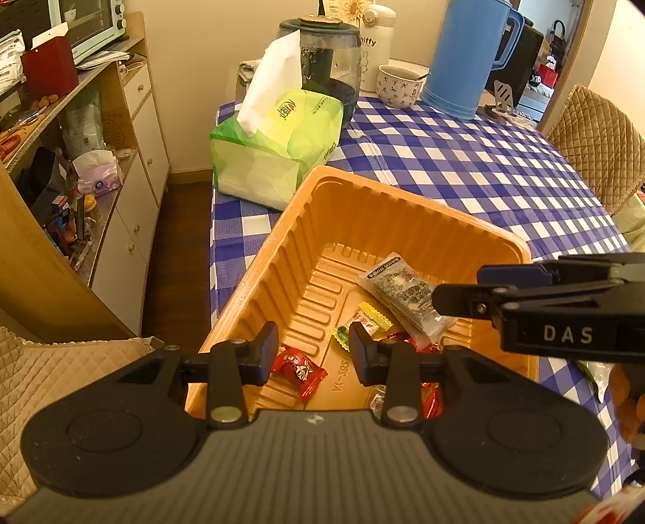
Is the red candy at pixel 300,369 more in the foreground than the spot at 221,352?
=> No.
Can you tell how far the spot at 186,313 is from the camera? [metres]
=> Roughly 0.971 m from the viewpoint.
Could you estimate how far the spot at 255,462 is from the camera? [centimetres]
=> It's roughly 4.5 cm from the lens.
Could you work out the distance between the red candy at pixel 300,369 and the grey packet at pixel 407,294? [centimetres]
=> About 10.0 cm.
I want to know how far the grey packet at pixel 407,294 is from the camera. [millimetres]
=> Somewhere near 227 mm.
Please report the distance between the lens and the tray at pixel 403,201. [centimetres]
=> 24.3 cm.
